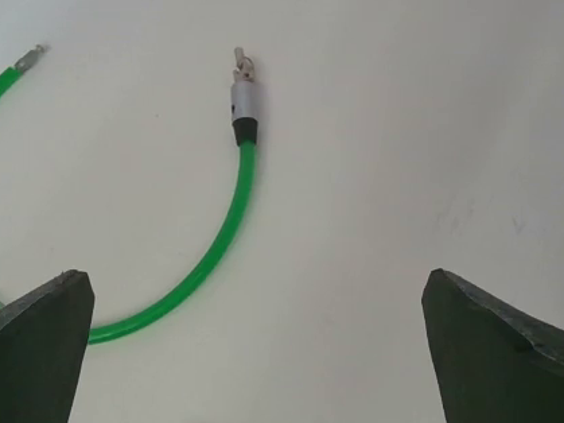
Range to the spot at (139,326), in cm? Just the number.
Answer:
42.7
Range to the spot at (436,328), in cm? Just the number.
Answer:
13.9
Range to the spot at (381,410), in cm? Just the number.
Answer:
39.9
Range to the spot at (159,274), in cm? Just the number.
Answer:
45.0
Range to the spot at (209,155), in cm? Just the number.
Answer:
49.4
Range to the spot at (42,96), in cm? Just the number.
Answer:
53.2
